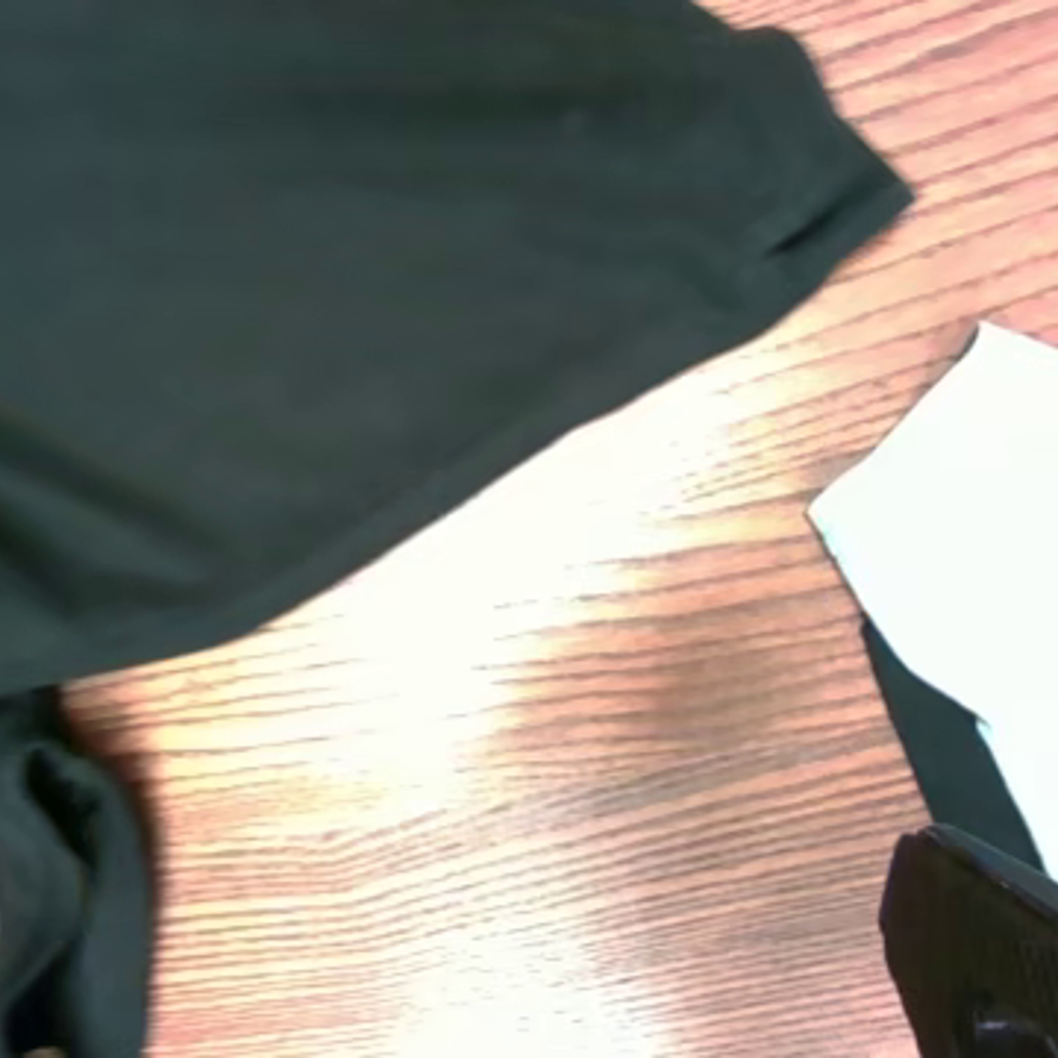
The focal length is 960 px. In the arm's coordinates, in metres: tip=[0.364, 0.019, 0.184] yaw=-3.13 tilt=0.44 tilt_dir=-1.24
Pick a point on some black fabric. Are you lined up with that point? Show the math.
Black fabric: pixel (947, 750)
Going straight down, the gripper lands at: (535, 634)
Offset right in the picture ≈ 0.115 m
Offset up in the picture ≈ -0.029 m
Picture right, in the arm's axes = (cos(yaw), sin(yaw)) = (cos(-3.13), sin(-3.13)) = (-1.000, -0.012)
Picture up, in the arm's axes = (-sin(yaw), cos(yaw)) = (0.012, -1.000)
Move = offset right · picture right + offset up · picture up = 0.115 · (-1.000, -0.012) + (-0.029) · (0.012, -1.000) = (-0.115, 0.028) m
Goal = tip + move = (0.364, 0.019) + (-0.115, 0.028) = (0.249, 0.047) m
Distance to move = √((-0.115)² + 0.028²) = 0.118 m
Lined up (within 0.02 m)? 0.118 ≥ 0.02, so no
